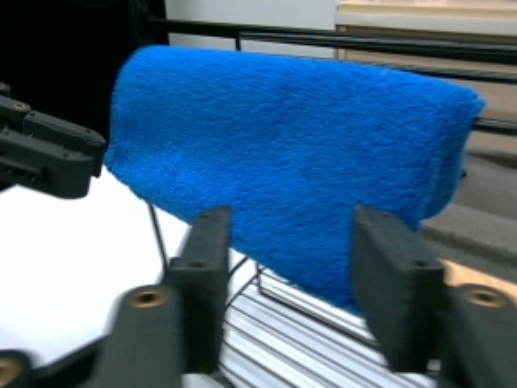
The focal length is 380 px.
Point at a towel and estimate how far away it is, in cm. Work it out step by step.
Pixel: (287, 138)
Edges: (247, 255), (310, 59)
Size in pixels = √((310 − 247)² + (255 − 59)²) = 206 px
Physical size ≈ 7.8 cm
Distance from the camera = focal length × physical size / size in pixels = 380 × 7.8 / 206 = 14.4 cm
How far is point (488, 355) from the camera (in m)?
0.052
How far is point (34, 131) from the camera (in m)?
0.186
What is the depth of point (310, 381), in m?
0.328
